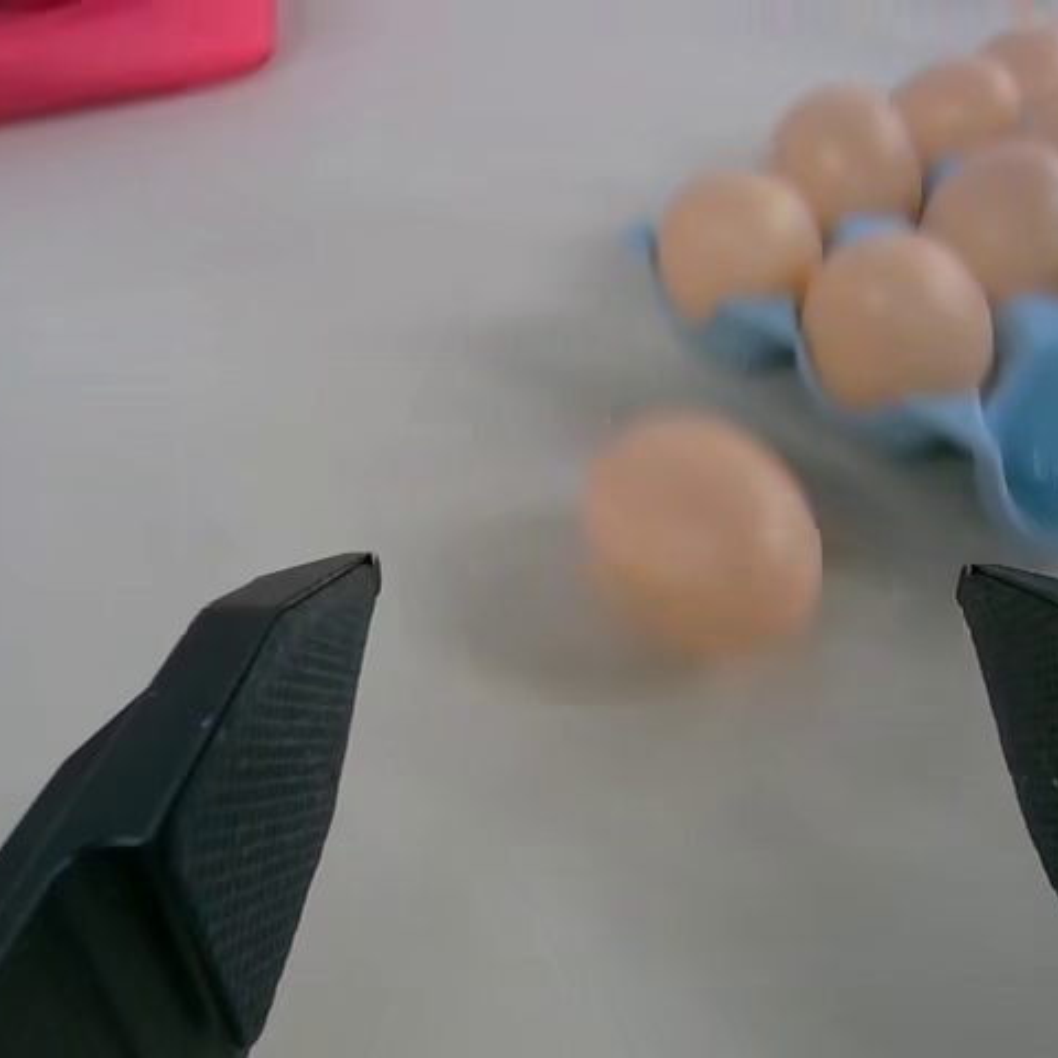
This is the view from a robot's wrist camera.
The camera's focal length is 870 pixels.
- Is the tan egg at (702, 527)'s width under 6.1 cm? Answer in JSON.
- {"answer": true}
